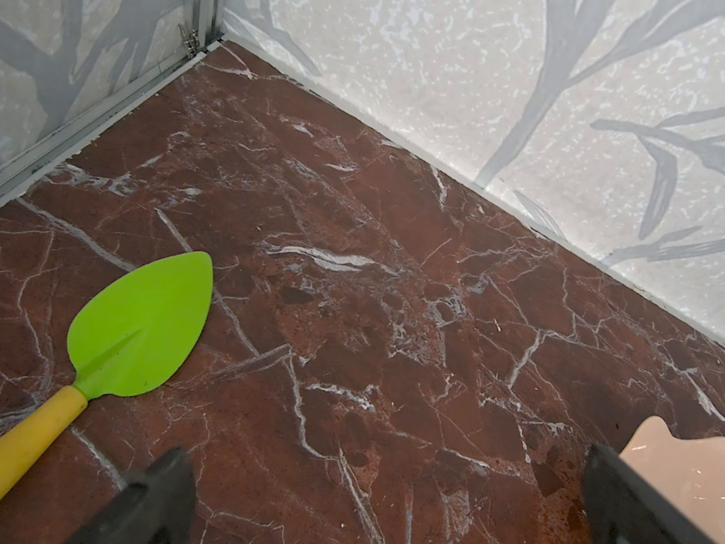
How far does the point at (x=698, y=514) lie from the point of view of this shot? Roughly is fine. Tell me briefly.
0.37 metres from the camera.
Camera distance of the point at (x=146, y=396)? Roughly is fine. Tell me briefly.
Estimated at 0.29 metres.
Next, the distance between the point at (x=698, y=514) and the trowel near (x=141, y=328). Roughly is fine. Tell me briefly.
Close to 0.48 metres.
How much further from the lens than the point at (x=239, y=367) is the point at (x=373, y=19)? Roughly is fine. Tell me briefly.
About 0.13 metres.
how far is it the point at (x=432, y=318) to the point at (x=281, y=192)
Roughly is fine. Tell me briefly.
I'd say 0.18 metres.
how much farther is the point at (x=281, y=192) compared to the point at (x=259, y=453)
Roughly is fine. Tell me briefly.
Looks like 0.11 metres.
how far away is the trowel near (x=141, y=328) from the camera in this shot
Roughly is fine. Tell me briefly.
0.30 metres from the camera.
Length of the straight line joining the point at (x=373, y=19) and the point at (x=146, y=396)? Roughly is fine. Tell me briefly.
Close to 0.40 metres.
